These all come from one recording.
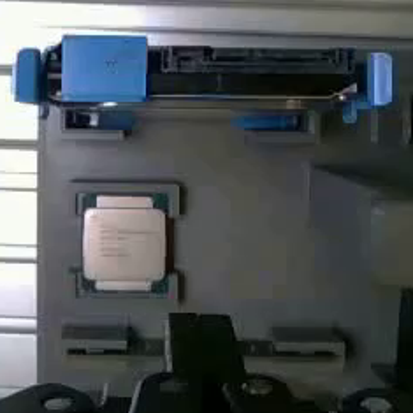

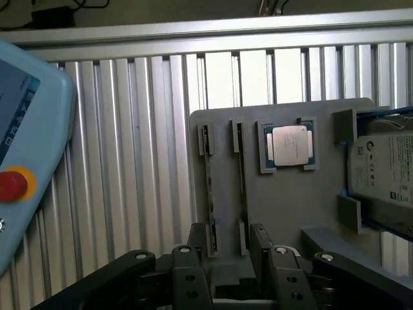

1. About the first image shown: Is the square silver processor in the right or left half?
left
